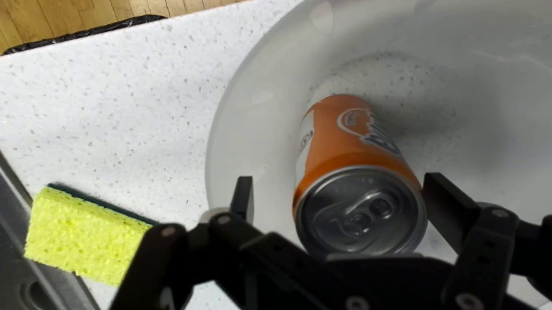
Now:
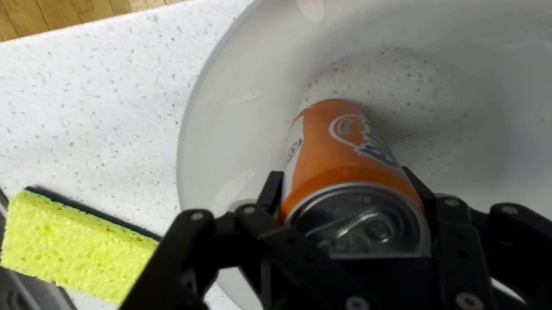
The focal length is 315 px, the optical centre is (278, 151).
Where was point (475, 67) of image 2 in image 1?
[462, 71]
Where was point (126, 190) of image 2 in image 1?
[140, 185]
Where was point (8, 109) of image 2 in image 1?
[31, 111]
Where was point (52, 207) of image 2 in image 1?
[73, 202]
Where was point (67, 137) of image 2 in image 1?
[86, 137]
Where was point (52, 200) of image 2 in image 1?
[73, 196]
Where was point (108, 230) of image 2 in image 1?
[124, 223]
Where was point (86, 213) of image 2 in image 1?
[104, 208]
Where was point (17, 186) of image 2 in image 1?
[39, 183]
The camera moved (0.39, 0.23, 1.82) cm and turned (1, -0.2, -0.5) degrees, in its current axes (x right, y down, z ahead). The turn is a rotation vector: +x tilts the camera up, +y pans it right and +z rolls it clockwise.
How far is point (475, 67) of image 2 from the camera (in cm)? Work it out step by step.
Same point in image 1: (462, 71)
Lens distortion: small
Without the rotation = (462, 71) rotated by (-1, 0.2, 0.5) degrees = (463, 78)
Parallax in x = 463 - 475 = -12 px
Pixels from centre = 463 - 278 = 185 px
Depth = (focal length * move right - pixels from centre * move ahead) / parallax = (315 * 0.39 - 185 * 1.82) / (-12) = (122.85 - 336.7) / (-12) = -213.85 / (-12) = 17.8 cm
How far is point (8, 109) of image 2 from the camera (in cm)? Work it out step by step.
Same point in image 1: (31, 111)
Lens distortion: small
Without the rotation = (31, 111) rotated by (-1, 0.2, 0.5) degrees = (34, 115)
Parallax in x = 34 - 8 = 26 px
Pixels from centre = 34 - 278 = -244 px
Depth = (focal length * move right - pixels from centre * move ahead) / parallax = (315 * 0.39 - (-244) * 1.82) / 26 = (122.85 - (-444.08)) / 26 = 566.93 / 26 = 21.8 cm
